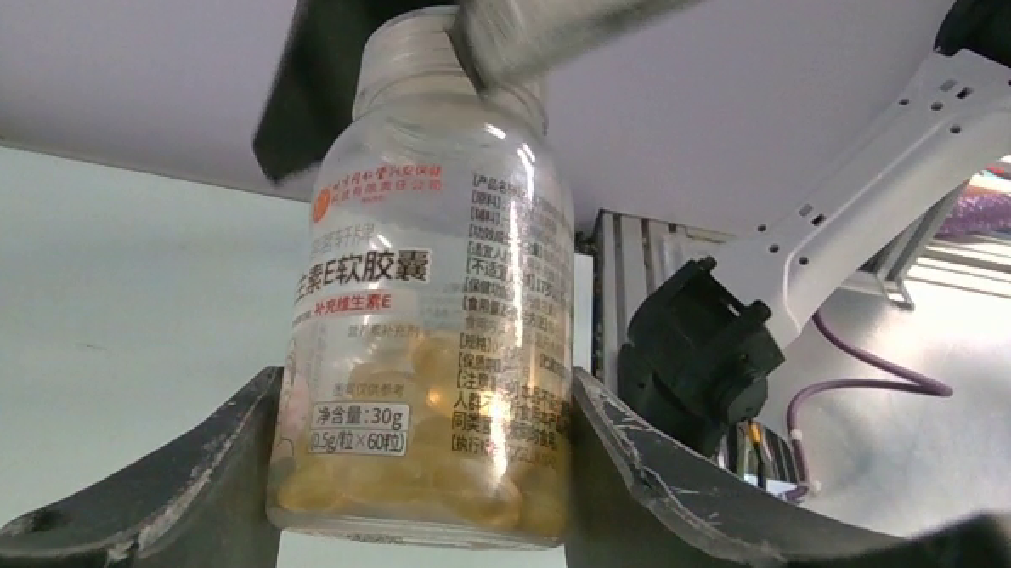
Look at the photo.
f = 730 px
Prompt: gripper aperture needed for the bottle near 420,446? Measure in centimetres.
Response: I'd put it at 4.5 cm.

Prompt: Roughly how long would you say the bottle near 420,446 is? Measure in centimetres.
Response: 9.0 cm end to end.

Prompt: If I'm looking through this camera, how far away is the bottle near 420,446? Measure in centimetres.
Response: Approximately 10.5 cm.

